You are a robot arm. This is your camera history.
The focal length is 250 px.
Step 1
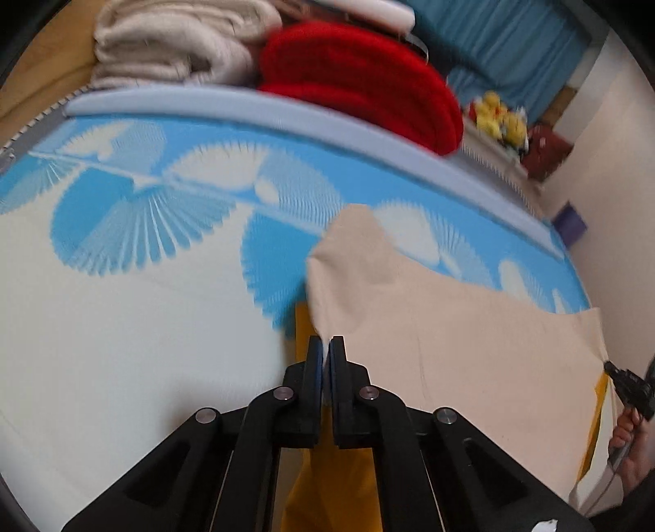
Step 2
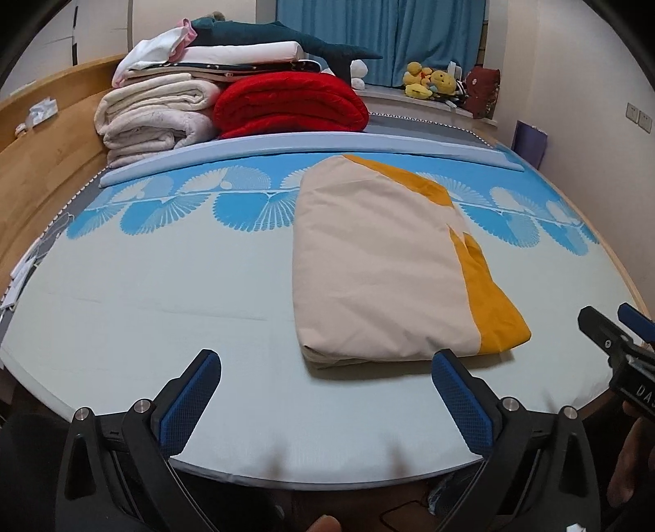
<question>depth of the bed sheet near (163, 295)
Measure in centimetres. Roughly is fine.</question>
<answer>Roughly 34 cm</answer>
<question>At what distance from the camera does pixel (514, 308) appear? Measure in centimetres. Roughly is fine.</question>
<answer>Roughly 26 cm</answer>
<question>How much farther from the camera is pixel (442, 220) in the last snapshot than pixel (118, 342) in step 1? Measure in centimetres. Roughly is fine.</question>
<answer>21 cm</answer>
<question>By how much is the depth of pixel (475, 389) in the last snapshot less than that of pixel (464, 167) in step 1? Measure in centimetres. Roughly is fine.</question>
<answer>71 cm</answer>
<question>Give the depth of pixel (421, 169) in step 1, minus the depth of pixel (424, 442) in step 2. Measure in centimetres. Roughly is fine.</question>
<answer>29 cm</answer>
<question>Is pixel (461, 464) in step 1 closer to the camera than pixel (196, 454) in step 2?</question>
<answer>Yep</answer>
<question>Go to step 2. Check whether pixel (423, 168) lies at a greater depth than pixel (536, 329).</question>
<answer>Yep</answer>
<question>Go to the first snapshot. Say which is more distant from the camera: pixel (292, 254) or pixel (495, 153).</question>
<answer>Pixel (495, 153)</answer>
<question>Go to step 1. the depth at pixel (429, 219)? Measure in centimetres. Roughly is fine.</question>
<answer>Roughly 43 cm</answer>
